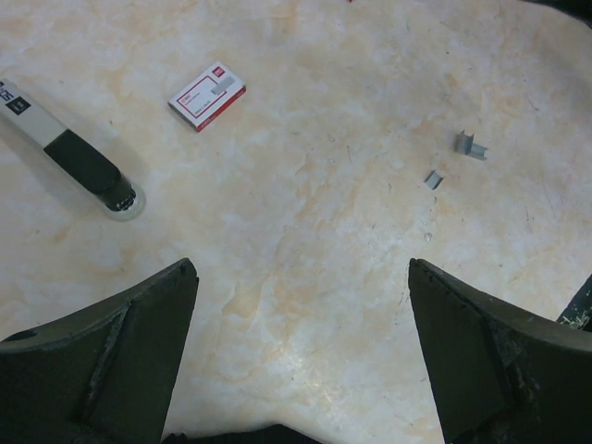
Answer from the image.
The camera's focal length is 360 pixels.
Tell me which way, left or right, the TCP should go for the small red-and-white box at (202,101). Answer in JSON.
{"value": "left"}
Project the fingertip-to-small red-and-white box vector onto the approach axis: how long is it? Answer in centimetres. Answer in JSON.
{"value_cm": 23.1}
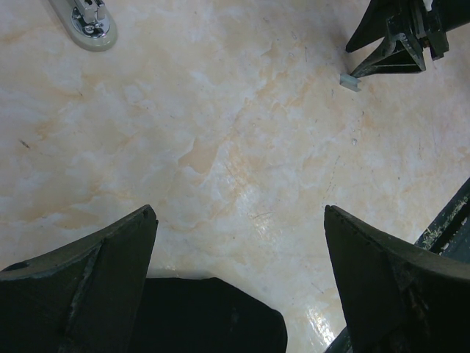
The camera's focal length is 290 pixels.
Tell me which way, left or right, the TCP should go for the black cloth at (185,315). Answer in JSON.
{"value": "left"}
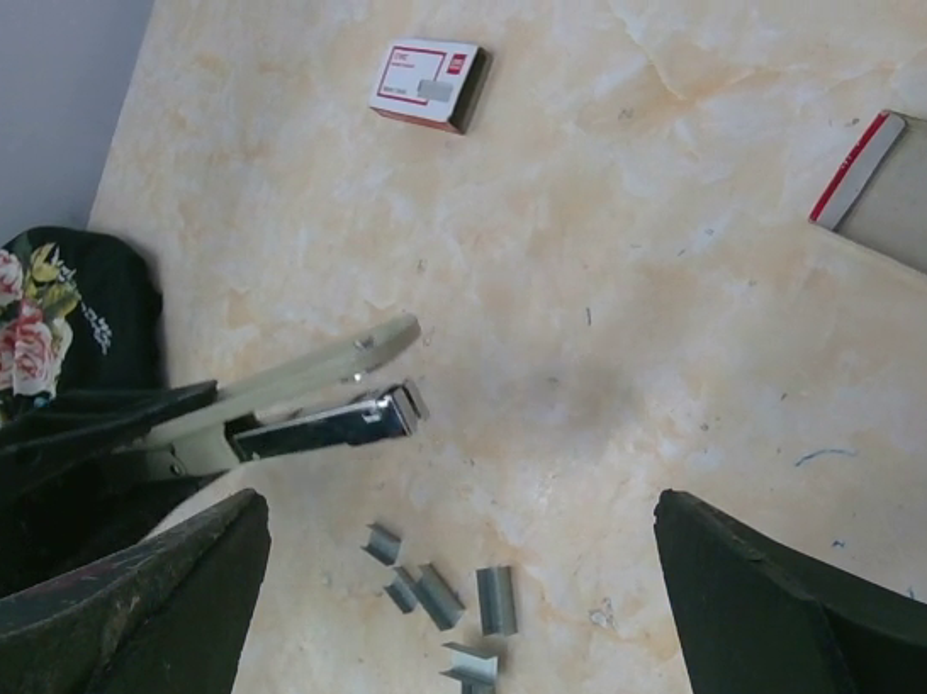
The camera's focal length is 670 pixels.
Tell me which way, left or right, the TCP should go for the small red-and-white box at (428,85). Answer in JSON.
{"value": "left"}
